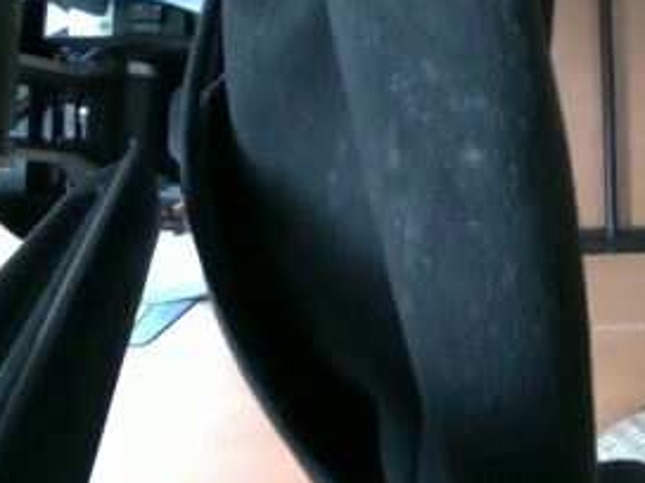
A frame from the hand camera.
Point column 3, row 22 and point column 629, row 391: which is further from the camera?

point column 629, row 391

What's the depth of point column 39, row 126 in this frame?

1001mm

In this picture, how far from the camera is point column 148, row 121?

1060mm

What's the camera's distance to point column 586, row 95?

1133mm

